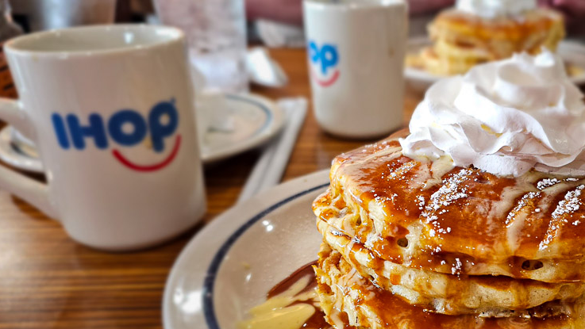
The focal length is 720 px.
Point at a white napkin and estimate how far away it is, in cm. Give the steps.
Pixel: (276, 149)
Edges: (240, 202), (303, 97)
Size in pixels = sqrt((303 - 240)^2 + (202 - 97)^2) = 122 px
Actual size ≈ 8.2 cm
Distance from the camera = focal length * actual size / size in pixels = 720 * 8.2 / 122 = 48.4 cm
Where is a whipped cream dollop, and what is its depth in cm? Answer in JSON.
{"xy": [509, 120], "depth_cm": 30.4}
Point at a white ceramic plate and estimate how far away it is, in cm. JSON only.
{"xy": [566, 50], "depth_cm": 74.4}
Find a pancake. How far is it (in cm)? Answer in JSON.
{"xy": [494, 217], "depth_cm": 26.4}
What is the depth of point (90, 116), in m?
0.34
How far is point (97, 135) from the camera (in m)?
0.34
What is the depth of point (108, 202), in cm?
35.7
